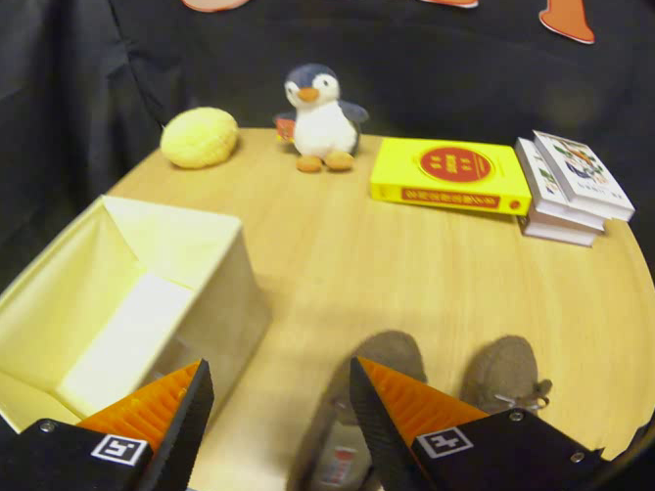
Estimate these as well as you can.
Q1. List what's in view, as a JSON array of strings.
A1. ["open white bin", "penguin plush", "yellow plush", "thick yellow book", "stack of white books", "pair of grayish-brown shoes", "wooden table", "dark fabric backdrop", "gripper fingers with orange pads"]

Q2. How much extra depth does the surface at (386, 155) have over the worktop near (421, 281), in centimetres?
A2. 15.0 cm.

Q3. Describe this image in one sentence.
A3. A two-fingered gripper with orange pads is over a light wooden table holding an open white bin, a pair of shoes, a penguin plush, a yellow plush and some books, with dark fabric behind.

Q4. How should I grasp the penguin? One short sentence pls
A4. Close gently around its body, since it's soft and will squash.

